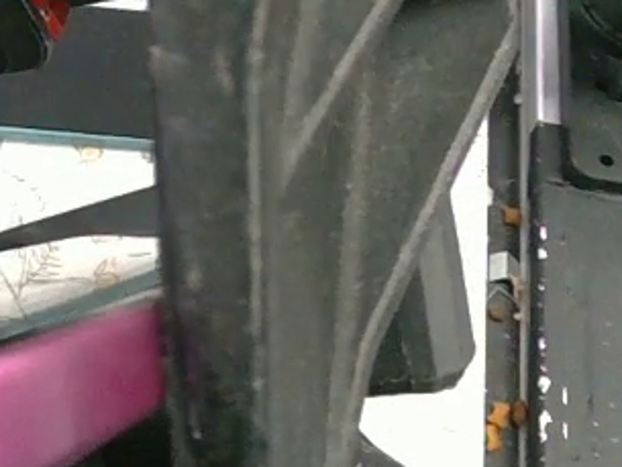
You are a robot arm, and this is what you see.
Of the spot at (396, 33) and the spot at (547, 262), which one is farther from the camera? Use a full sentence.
From the camera's viewpoint, the farther of the spot at (547, 262) and the spot at (396, 33) is the spot at (547, 262).
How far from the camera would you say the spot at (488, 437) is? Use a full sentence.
Seen from the camera, the spot at (488, 437) lies at a depth of 330 mm.
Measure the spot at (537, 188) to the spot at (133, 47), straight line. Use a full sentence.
The direct distance between the spot at (537, 188) and the spot at (133, 47) works out to 184 mm.
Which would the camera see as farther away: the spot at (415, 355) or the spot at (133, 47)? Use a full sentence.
Of the spot at (415, 355) and the spot at (133, 47), the camera is farther from the spot at (133, 47).
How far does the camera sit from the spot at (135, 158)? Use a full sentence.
The distance between the camera and the spot at (135, 158) comes out to 366 mm.
